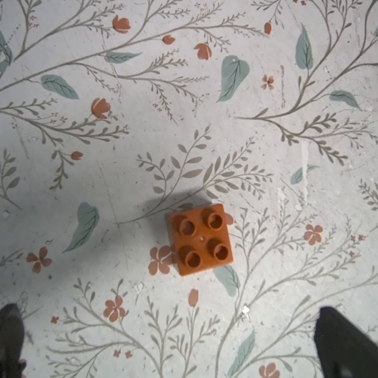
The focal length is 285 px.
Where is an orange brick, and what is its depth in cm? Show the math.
Location: (199, 239)
Edges: (170, 246), (229, 234)
Size in pixels = sqrt((229 - 170)^2 + (246 - 234)^2) = 60 px
True size ≈ 3.4 cm
Distance from the camera = focal length * true size / size in pixels = 285 * 3.4 / 60 = 16.1 cm
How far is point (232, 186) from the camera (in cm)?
18.5
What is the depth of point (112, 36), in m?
0.180
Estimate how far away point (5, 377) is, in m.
0.083
